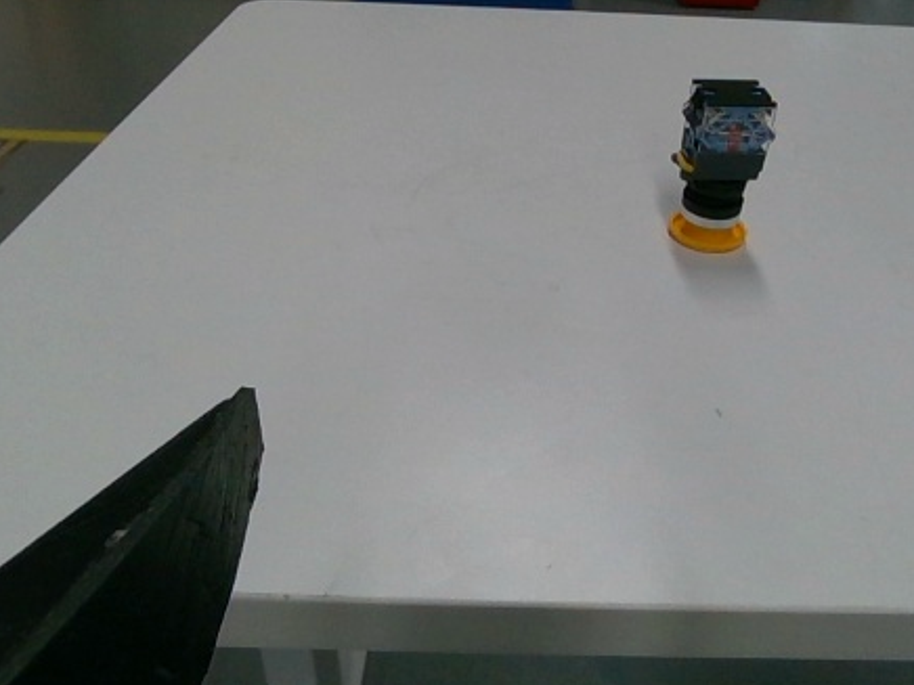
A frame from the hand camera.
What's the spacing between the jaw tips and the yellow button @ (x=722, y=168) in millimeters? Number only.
305
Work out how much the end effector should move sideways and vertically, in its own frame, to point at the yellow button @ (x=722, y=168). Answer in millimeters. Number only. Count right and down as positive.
(86, 89)
